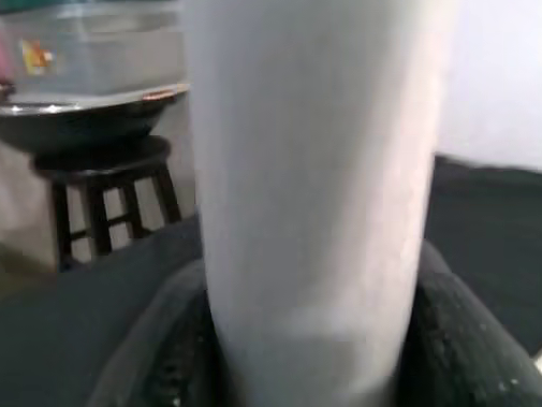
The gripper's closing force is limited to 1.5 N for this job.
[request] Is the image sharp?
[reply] No, it looks soft and blurry.
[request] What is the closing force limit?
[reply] The closing force limit is 1.5 N.
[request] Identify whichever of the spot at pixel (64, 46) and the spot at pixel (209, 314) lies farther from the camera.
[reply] The spot at pixel (64, 46).
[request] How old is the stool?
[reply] Can't tell from the photo.
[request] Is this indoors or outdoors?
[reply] Indoors.
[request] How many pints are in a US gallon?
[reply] 8 pints.
